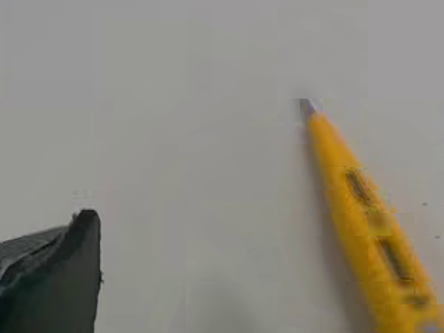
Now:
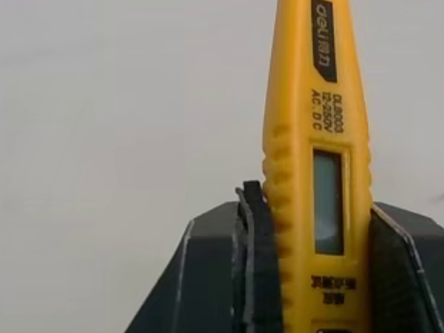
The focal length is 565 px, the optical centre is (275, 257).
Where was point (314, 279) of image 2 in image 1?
moved
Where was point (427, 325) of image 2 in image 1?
on the gripper
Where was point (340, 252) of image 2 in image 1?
moved
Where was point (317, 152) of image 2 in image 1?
moved
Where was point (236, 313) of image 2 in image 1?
on the gripper
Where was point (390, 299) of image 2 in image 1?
on the gripper
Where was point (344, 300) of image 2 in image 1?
moved
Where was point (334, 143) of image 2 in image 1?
moved
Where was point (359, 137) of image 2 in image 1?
moved
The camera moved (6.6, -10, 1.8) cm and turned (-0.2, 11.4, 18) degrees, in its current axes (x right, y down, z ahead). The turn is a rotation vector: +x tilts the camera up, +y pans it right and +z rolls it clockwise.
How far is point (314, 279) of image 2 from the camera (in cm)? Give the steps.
Match in image 1: it moved, so can't triangulate
Depth by eye ~ 8.1 cm
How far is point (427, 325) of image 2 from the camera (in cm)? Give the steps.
Match in image 1: it moves with the camera, so can't triangulate
Depth by eye ~ 6.3 cm
